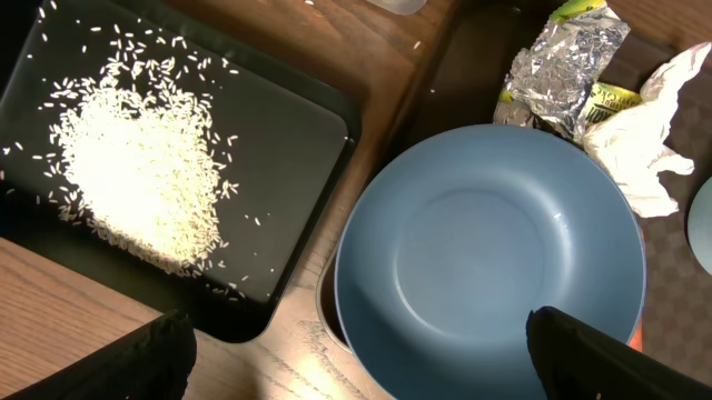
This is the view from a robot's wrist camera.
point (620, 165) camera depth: 24 cm
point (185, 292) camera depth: 28 cm
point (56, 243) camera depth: 27 cm
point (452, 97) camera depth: 27 cm
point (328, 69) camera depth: 27 cm
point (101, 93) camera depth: 27 cm
